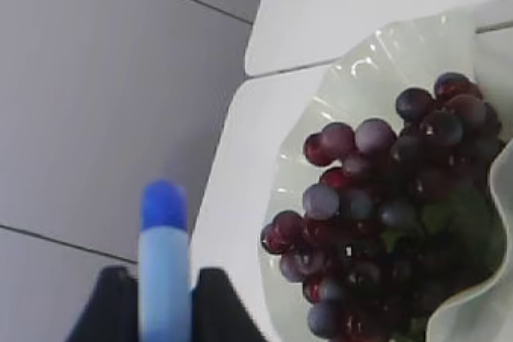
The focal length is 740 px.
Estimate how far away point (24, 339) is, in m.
1.074
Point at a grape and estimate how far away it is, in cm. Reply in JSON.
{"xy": [373, 135], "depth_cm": 37.1}
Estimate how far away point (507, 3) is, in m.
0.454
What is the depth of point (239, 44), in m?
1.194
